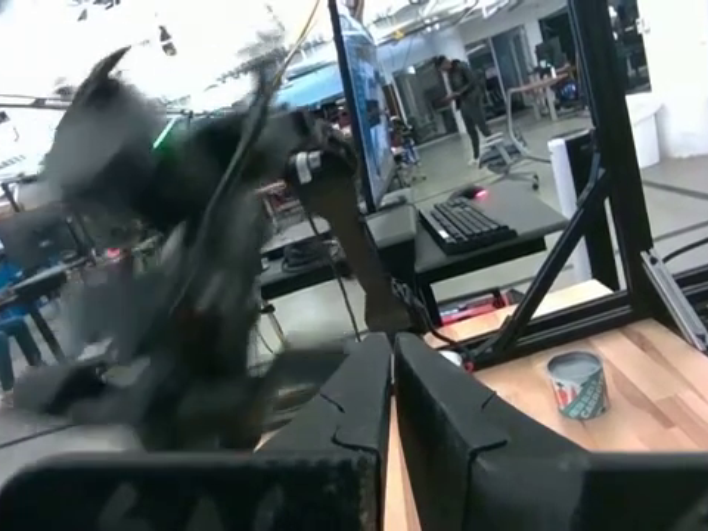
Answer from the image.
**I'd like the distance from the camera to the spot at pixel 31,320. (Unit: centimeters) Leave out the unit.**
394.3

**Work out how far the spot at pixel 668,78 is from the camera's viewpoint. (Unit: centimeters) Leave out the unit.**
380.7

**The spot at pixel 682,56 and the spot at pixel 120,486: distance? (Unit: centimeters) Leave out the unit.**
473.8

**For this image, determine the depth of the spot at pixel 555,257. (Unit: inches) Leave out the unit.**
27.7

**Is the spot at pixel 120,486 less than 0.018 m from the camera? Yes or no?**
no

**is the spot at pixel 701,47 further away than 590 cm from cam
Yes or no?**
no

